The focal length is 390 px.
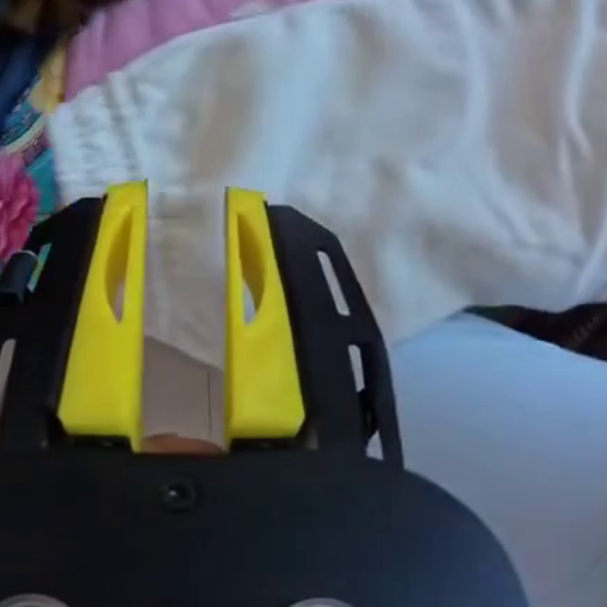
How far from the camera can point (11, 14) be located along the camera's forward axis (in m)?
0.219

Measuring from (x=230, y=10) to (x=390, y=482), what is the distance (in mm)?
375

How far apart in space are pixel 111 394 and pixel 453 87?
29.7 cm

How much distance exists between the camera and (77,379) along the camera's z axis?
0.065 m

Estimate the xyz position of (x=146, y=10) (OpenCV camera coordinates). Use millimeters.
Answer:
(-141, -279, 285)

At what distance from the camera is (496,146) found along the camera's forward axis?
0.902ft

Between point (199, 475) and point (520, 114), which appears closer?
point (199, 475)

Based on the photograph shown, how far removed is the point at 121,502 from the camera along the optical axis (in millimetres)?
50

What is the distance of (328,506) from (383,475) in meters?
0.011

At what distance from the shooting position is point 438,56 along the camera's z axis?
9.93 inches

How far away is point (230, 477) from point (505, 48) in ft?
1.174

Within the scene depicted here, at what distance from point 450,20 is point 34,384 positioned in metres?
0.346

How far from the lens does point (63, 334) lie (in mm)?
69

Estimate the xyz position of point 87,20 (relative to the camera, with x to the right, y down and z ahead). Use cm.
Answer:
(-21.0, -28.1, 28.3)

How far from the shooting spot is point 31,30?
24.1 centimetres

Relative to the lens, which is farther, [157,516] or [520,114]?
[520,114]

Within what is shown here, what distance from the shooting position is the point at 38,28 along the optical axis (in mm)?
257

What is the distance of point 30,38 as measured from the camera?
0.269 metres

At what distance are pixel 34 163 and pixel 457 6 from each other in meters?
0.414

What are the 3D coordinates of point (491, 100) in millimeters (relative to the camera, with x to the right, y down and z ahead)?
(156, -142, 270)
